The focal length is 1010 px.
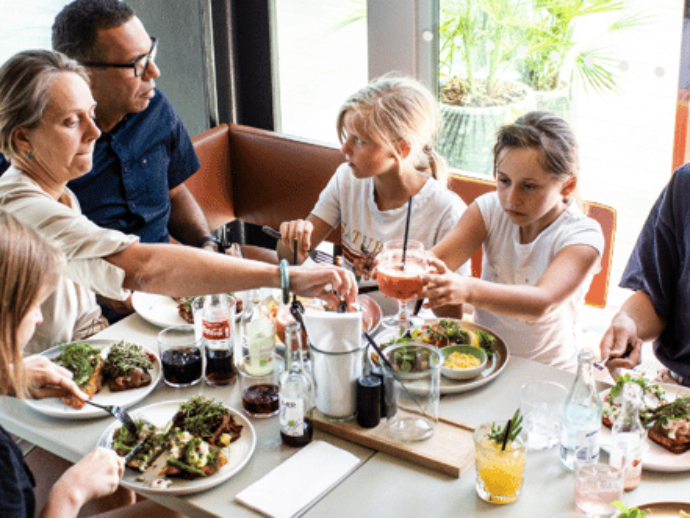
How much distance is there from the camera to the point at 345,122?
8.73 ft

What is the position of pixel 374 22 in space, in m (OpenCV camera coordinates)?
(0.11, -0.84, 3.59)

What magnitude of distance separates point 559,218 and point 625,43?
3.28 feet

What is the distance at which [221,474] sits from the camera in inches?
70.2

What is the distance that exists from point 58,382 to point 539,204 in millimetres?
1135

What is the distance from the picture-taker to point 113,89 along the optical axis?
2.75 m

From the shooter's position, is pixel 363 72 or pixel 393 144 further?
pixel 363 72

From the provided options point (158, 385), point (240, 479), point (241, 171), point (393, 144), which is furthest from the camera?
point (241, 171)

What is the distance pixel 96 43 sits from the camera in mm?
2684

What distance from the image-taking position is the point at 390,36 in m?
3.57

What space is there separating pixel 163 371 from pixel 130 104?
0.96m

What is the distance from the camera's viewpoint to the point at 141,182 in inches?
116

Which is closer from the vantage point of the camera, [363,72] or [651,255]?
[651,255]

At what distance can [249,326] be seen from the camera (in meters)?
2.07

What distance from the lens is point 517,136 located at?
234 cm

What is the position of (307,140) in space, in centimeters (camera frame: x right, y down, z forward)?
(-13, -40, 337)

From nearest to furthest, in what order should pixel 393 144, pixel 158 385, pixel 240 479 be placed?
pixel 240 479 < pixel 158 385 < pixel 393 144

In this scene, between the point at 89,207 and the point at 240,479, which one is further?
the point at 89,207

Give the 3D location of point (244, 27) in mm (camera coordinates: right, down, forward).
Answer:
(-388, -898, 3890)

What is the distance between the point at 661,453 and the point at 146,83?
1682 mm

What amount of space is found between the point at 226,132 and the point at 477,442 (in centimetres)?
207

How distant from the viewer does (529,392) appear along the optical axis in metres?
1.92

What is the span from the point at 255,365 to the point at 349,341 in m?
0.30
